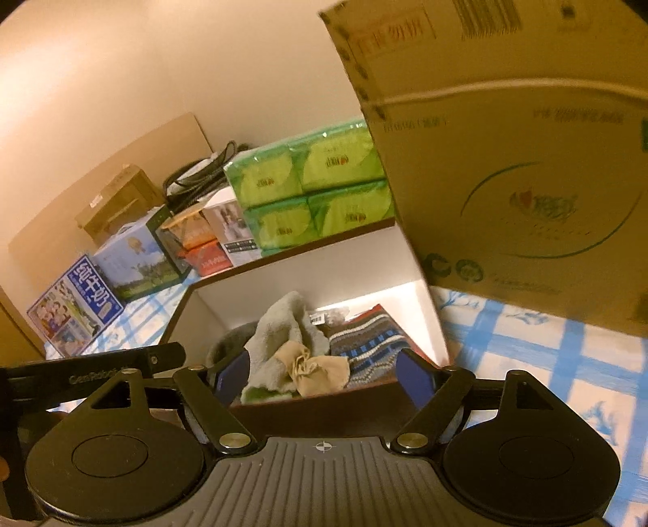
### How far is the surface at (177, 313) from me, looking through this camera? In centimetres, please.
42.1

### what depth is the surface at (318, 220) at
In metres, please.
0.465

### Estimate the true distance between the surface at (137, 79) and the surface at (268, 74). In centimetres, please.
96.9

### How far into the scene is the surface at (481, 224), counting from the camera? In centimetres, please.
30.4

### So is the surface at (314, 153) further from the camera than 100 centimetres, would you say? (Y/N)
N

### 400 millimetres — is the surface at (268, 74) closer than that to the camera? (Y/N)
N

